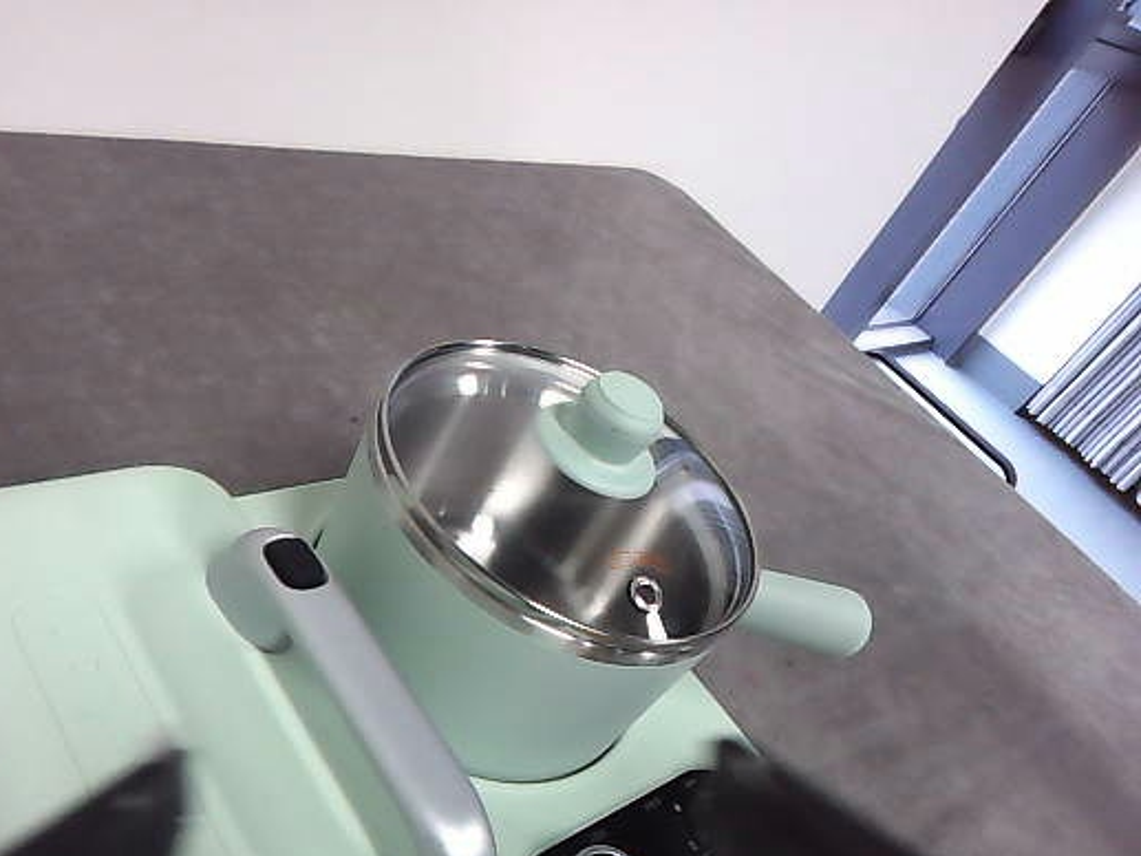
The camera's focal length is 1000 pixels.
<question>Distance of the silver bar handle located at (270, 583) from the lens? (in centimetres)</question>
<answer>31.6 cm.</answer>
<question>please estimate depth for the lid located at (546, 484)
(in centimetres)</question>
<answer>35.7 cm.</answer>
